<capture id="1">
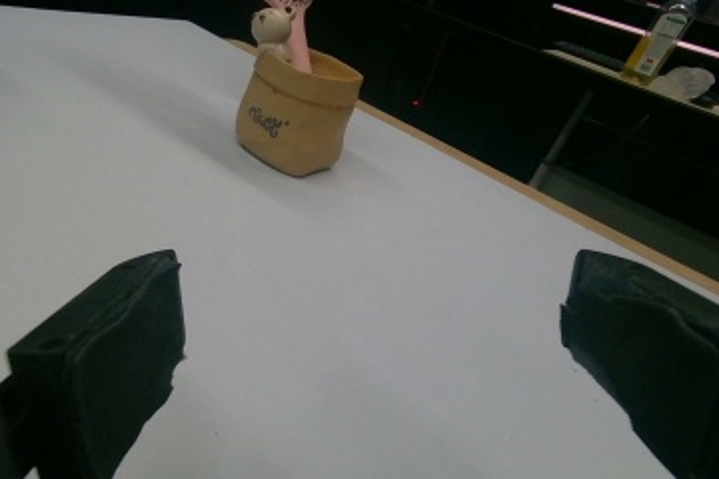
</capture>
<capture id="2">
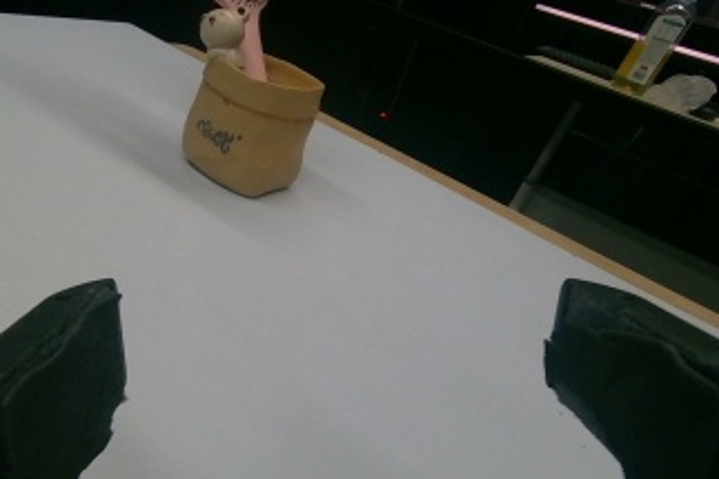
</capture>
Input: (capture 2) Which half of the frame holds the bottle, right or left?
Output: right
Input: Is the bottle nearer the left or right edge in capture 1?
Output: right
